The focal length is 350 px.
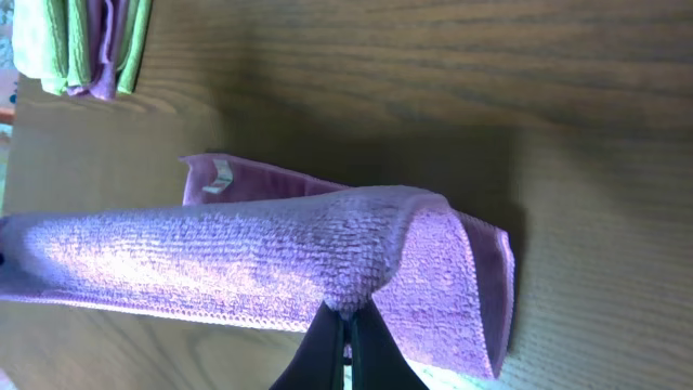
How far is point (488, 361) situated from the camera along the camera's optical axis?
180 millimetres

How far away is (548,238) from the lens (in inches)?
7.06

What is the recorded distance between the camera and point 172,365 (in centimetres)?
34.2

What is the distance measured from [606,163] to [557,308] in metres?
0.076

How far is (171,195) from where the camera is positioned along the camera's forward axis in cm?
35.5

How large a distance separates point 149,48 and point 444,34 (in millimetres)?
339

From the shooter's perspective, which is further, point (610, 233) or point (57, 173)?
point (57, 173)

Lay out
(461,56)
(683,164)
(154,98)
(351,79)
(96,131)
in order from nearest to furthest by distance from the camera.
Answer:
(683,164)
(461,56)
(351,79)
(154,98)
(96,131)

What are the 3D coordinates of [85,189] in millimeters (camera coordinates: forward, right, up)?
(462, -343, 6)

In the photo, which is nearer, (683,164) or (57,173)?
(683,164)

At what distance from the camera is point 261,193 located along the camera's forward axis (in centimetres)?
28.3

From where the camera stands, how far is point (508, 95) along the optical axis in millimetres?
192

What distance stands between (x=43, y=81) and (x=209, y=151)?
228 millimetres

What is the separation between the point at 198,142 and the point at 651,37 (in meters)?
0.332

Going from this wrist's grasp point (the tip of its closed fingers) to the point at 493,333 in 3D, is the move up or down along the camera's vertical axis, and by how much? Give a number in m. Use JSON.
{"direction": "down", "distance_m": 0.037}

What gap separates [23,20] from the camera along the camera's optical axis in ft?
1.204

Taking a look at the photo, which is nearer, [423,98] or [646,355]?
[646,355]

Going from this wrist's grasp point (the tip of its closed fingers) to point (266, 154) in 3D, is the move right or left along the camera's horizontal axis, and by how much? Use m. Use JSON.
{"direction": "left", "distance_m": 0.062}

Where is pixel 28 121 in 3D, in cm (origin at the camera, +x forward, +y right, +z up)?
(59.0, -53.4, 12.2)

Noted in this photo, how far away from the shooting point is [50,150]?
53.3cm

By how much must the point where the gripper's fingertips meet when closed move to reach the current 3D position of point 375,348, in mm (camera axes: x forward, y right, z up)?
(-30, 6, 6)

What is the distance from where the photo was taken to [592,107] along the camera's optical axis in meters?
0.172

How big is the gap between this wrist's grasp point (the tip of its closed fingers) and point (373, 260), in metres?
0.019

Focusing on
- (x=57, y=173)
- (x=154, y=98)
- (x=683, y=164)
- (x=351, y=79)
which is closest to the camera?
(x=683, y=164)

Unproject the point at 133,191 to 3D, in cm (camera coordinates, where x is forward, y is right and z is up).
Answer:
(39.4, -23.7, 0.3)

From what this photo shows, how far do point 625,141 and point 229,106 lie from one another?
0.286 meters

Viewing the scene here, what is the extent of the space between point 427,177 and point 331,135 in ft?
0.256
